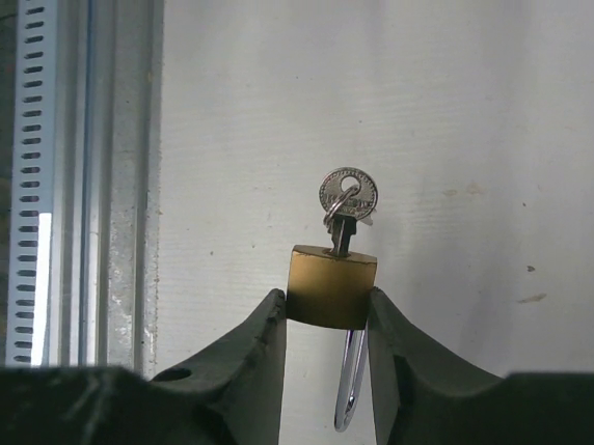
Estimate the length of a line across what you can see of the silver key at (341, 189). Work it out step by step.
Physical size: about 1.9 cm
Edge pixels: (322, 184), (376, 200)
Size in pixels = sqrt((376 - 322)^2 + (200 - 184)^2) = 56 px
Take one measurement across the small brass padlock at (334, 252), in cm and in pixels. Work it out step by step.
Physical size: about 5.5 cm
Edge pixels: (323, 325), (349, 168)
Size in pixels = sqrt((349 - 323)^2 + (325 - 168)^2) = 159 px
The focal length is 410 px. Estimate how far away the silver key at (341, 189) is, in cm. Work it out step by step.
Depth = focal length * physical size / size in pixels = 410 * 1.9 / 56 = 13.9 cm
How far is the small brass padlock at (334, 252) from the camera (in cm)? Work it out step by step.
Depth = focal length * physical size / size in pixels = 410 * 5.5 / 159 = 14.2 cm
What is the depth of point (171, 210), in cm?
26.9
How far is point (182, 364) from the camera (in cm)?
8.1
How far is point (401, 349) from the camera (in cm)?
9.1
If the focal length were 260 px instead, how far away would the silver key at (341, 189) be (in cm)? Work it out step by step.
Depth = focal length * physical size / size in pixels = 260 * 1.9 / 56 = 8.8 cm
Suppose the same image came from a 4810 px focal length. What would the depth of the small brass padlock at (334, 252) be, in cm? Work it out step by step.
Depth = focal length * physical size / size in pixels = 4810 * 5.5 / 159 = 166.4 cm
